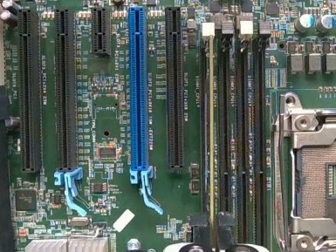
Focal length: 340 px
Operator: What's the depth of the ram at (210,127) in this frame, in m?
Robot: 0.190 m.
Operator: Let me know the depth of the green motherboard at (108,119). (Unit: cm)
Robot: 20.2 cm.
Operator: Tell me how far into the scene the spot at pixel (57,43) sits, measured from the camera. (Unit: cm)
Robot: 19.4 cm.
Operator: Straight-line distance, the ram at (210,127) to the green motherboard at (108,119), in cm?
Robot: 5.9 cm.
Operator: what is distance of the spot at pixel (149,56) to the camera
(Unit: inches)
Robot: 7.8 in.
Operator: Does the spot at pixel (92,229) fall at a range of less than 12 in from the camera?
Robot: Yes.
